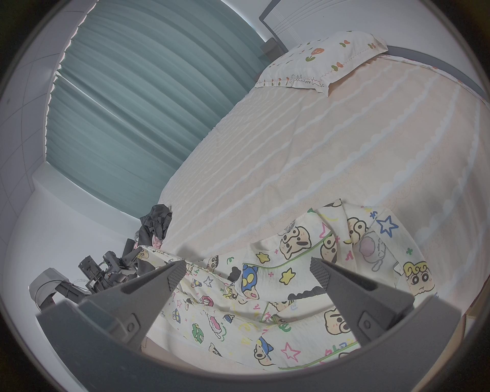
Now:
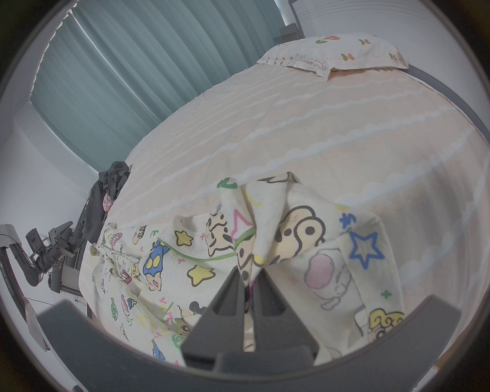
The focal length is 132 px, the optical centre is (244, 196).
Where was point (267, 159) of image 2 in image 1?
[308, 183]
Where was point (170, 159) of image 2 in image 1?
[217, 196]
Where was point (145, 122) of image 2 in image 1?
[167, 163]
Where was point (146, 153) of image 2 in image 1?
[183, 193]
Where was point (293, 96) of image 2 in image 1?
[307, 121]
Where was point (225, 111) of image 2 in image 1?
[251, 145]
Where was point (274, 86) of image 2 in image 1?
[286, 112]
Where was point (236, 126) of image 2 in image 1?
[270, 158]
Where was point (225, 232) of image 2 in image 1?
[298, 240]
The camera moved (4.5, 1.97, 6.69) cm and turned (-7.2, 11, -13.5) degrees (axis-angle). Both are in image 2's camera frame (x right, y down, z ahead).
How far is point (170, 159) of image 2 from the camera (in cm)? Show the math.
Same point in image 1: (217, 196)
Lens distortion: too large to triangulate
Depth ≈ 32.6 cm
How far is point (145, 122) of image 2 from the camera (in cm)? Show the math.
Same point in image 1: (167, 163)
Lens distortion: too large to triangulate
Depth ≈ 123.3 cm
